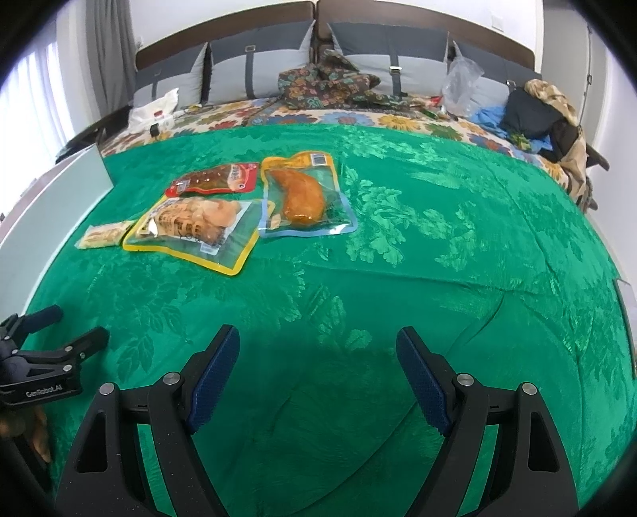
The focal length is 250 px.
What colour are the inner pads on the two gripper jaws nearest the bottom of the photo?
Dark blue

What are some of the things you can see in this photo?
Food packets, a cloth, cushions, a plastic bag, a curtain and gripper jaws

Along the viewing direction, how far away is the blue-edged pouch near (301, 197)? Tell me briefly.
21.9 centimeters.

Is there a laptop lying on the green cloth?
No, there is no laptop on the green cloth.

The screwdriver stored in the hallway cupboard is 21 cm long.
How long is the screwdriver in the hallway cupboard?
21 cm

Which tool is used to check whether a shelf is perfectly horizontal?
A spirit level

